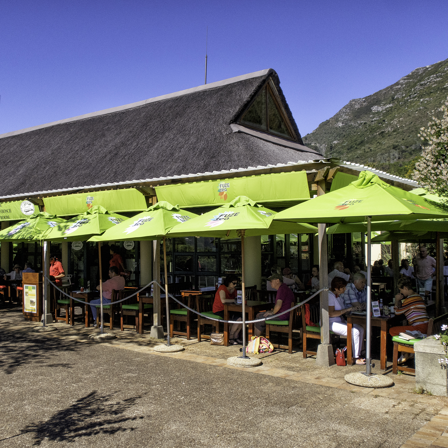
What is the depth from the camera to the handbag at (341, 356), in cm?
660.9
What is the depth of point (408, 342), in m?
5.926
